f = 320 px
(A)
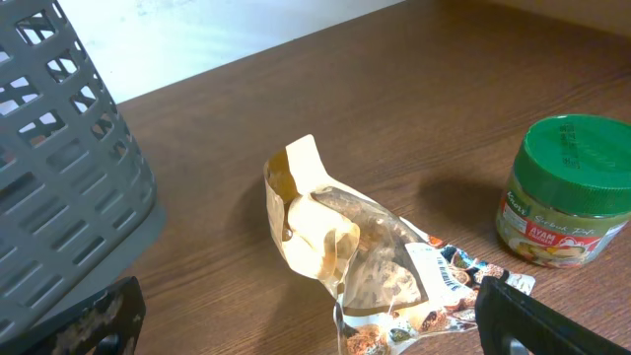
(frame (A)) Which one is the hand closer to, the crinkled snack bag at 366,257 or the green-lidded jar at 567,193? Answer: The crinkled snack bag.
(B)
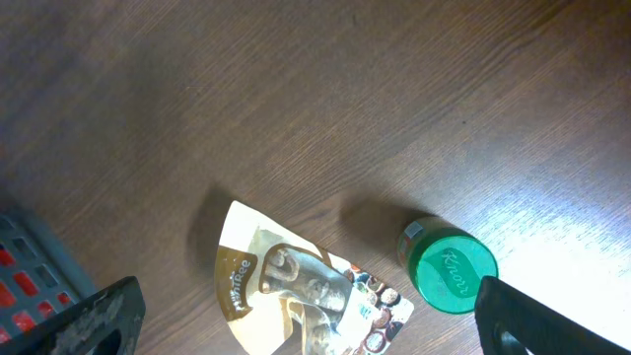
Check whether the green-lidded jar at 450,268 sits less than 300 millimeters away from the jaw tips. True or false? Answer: True.
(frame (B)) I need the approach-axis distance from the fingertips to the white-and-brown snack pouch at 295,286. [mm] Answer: Around 167 millimeters.
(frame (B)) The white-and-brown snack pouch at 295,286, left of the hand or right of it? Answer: Left.
